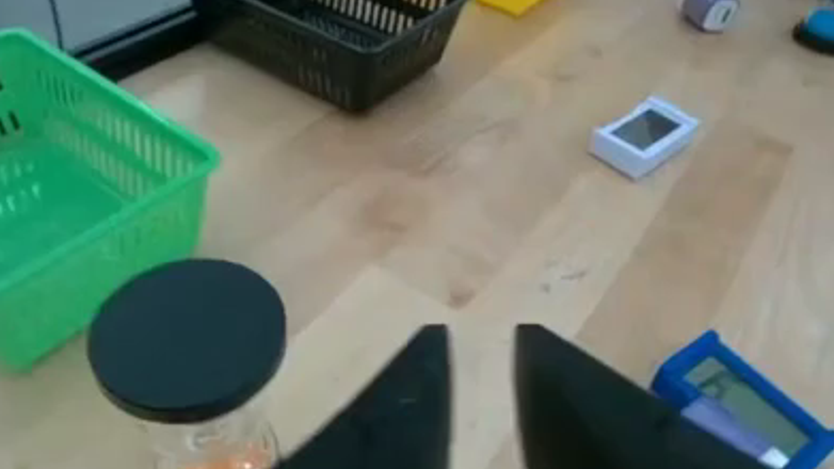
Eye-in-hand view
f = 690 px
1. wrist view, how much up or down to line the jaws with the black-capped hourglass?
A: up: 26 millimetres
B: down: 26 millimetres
B
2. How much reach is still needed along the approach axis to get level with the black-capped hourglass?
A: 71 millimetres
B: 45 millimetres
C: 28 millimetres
B
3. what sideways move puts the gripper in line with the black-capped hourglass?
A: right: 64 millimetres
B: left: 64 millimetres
B
